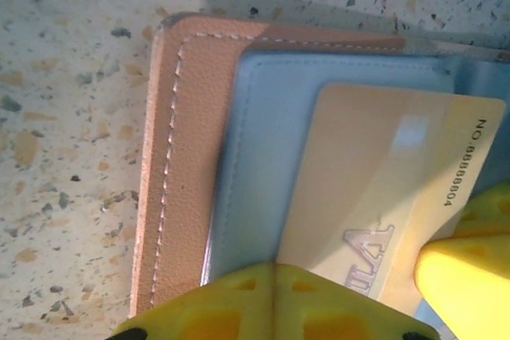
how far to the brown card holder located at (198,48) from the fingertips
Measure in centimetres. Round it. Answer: 6
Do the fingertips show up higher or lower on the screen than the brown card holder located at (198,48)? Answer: lower
